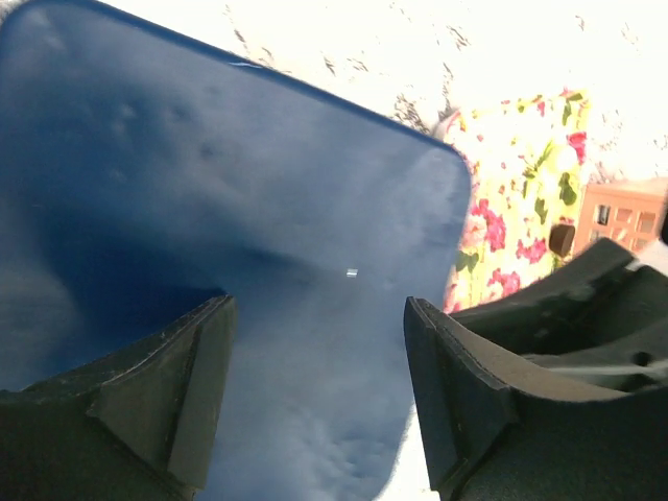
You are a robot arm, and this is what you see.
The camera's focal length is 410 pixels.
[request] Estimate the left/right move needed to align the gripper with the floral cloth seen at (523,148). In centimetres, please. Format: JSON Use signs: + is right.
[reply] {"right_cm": 17.3}
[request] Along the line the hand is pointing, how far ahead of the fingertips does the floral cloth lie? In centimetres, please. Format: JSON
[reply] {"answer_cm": 22.5}
